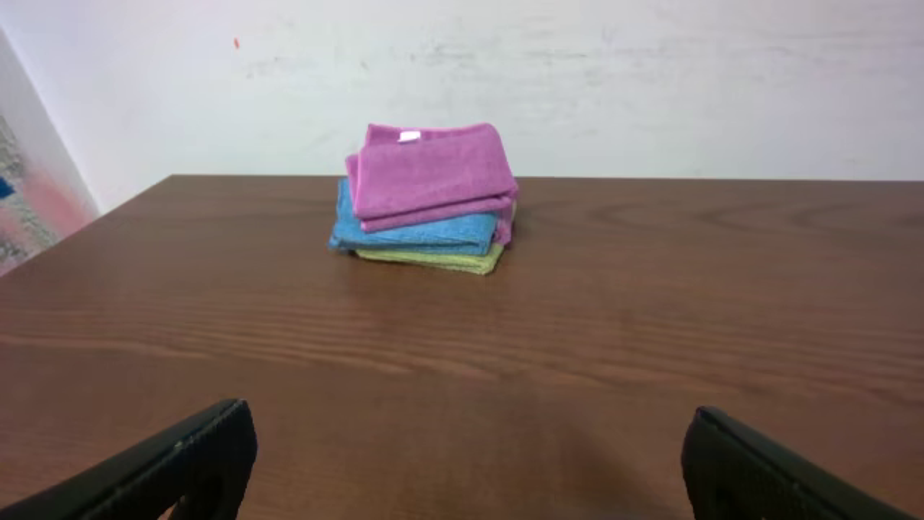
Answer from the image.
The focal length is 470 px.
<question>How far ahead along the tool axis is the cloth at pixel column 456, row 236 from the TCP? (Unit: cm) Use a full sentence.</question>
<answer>Projected onto the approach axis, the distance from the fingertips to the cloth at pixel column 456, row 236 comes to 30.6 centimetres.</answer>
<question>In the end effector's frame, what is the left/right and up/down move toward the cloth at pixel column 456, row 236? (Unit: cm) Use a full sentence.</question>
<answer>The in-plane displacement from the gripper axis to the cloth at pixel column 456, row 236 amounts to 0.7 centimetres left and 8.8 centimetres down.</answer>
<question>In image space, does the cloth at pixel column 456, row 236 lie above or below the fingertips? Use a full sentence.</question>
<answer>In the picture, the cloth at pixel column 456, row 236 is above the fingertips.</answer>
